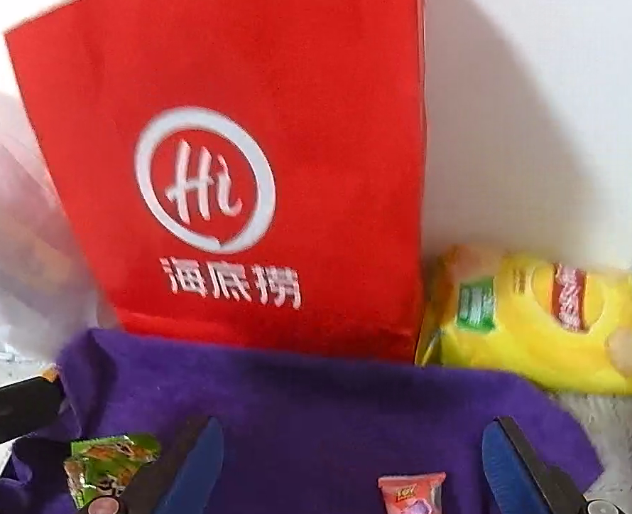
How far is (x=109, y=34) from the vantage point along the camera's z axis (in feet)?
0.59

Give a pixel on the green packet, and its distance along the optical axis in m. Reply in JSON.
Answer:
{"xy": [111, 464], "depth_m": 0.215}

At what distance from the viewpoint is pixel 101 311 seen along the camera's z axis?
0.34 m

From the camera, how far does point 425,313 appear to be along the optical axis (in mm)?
299

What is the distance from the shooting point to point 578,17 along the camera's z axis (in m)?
0.21

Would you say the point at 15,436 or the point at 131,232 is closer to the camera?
the point at 15,436

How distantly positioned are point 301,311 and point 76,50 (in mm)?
198

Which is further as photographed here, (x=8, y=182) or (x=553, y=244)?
(x=553, y=244)

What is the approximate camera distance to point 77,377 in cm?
29.2

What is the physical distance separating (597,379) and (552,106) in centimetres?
18.9

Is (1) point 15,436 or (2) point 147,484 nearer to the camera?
(2) point 147,484

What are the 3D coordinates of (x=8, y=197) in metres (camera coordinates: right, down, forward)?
(-0.238, -0.053, 0.277)

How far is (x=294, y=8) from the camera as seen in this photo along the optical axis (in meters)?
0.16

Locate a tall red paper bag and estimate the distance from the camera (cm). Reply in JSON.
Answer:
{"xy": [238, 180], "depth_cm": 21.6}

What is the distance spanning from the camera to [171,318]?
301 mm

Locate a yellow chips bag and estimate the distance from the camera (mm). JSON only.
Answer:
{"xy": [544, 315], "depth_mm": 269}

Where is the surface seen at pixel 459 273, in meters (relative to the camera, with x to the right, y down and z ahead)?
(0.102, 0.011, 0.302)

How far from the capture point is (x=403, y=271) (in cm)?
22.4

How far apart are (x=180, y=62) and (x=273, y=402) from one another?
0.705ft

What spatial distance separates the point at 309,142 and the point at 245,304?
0.12 meters
